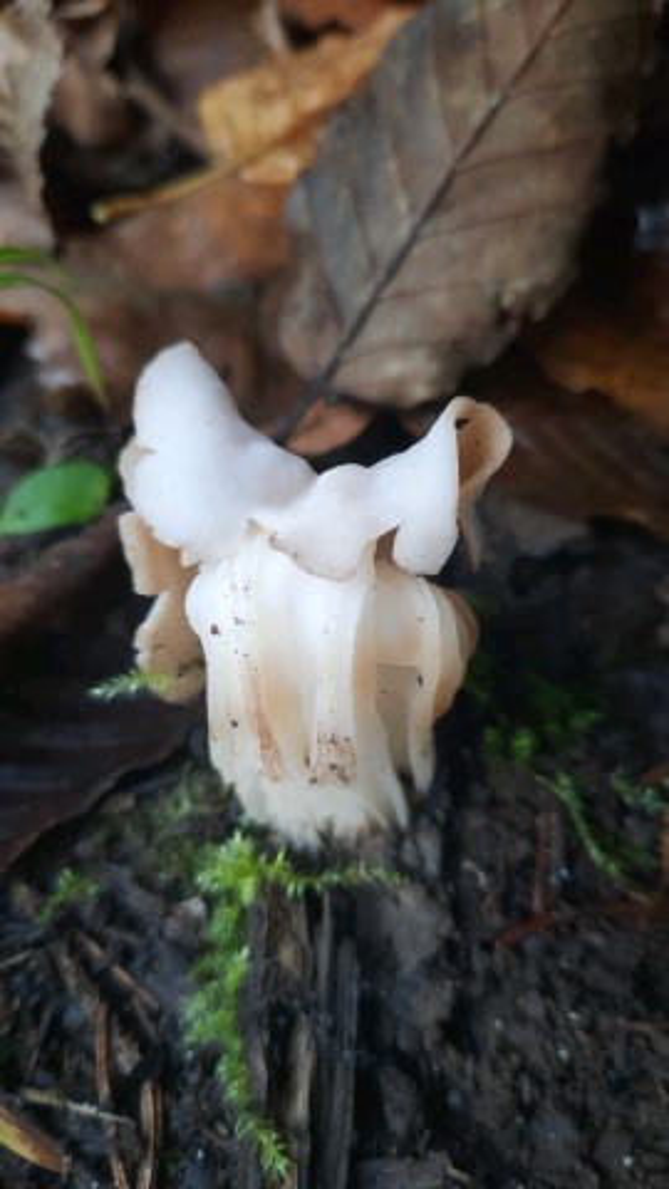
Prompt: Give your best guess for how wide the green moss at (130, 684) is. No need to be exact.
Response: 4 mm

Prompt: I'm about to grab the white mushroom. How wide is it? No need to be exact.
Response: Roughly 49 mm.

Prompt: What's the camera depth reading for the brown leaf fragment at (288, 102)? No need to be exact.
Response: Close to 304 mm.

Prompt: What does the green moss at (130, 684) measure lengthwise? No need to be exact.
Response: My estimate is 10 mm.

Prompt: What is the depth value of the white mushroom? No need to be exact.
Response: Roughly 197 mm from the viewpoint.

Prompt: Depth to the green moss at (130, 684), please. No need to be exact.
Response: Looks like 220 mm.

